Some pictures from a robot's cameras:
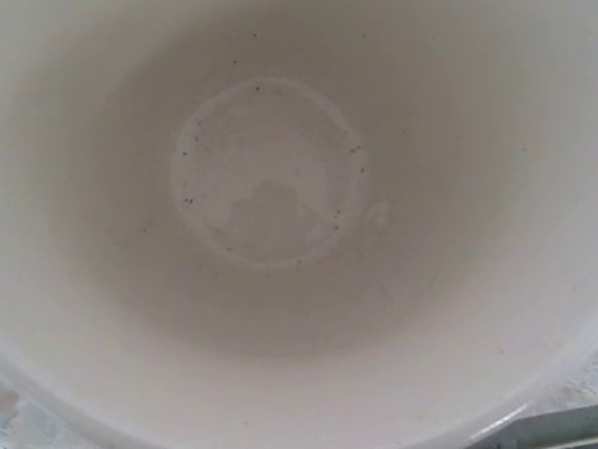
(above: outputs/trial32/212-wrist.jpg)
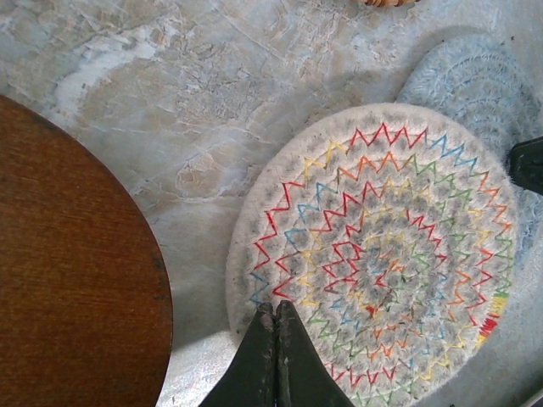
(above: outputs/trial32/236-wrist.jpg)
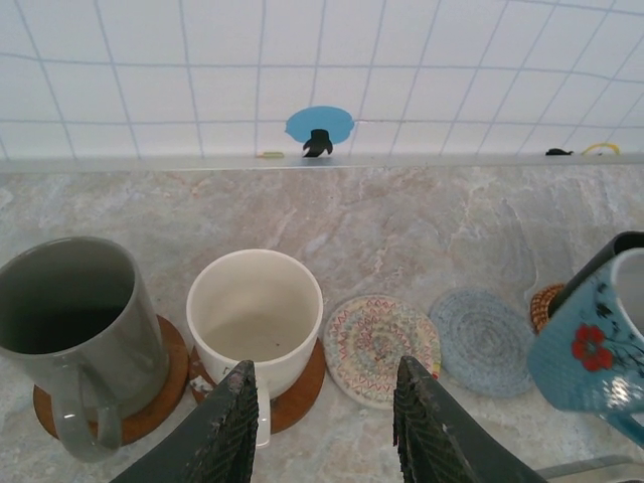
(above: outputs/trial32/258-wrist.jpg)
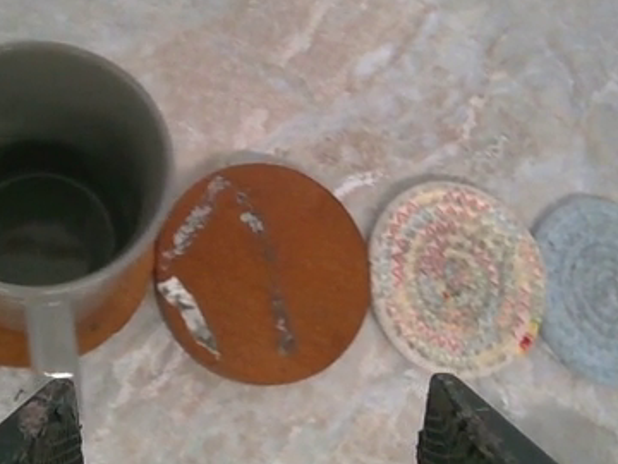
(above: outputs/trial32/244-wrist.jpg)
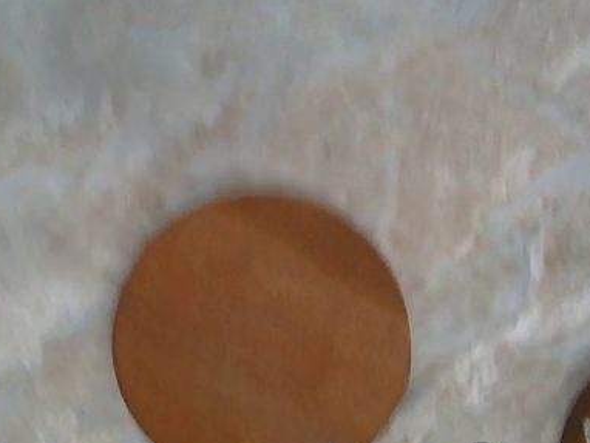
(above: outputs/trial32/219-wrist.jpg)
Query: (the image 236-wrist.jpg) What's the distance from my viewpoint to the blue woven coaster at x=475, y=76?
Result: 5.2 inches
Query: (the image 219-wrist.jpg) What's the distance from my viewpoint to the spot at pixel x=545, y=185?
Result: 10.6 inches
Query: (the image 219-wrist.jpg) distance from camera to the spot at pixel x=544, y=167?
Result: 10.6 inches
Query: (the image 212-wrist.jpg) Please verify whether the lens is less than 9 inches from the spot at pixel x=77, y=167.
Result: Yes
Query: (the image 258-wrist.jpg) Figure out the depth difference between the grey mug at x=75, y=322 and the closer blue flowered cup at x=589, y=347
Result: 2.6 inches
